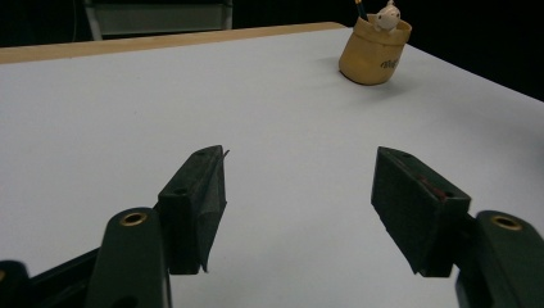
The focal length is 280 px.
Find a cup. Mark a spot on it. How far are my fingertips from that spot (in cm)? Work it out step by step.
Where the fingertips would meet: pixel (296, 172), depth ≈ 11.4 cm
Cup: pixel (375, 46), depth ≈ 36.4 cm
Ahead = object depth - fingertip depth = 36.4 - 11.4 = 25.0 cm
Right of the fingertips ≈ 12.6 cm
Down from the fingertips ≈ -14.9 cm
Straight-line distance = sqrt(ahead^2 + right^2 + down^2) = sqrt(25.0^2 + 12.6^2 + (-14.9)^2) = 31.7 cm
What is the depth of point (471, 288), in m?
0.063
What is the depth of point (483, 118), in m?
0.379
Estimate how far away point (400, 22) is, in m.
0.393
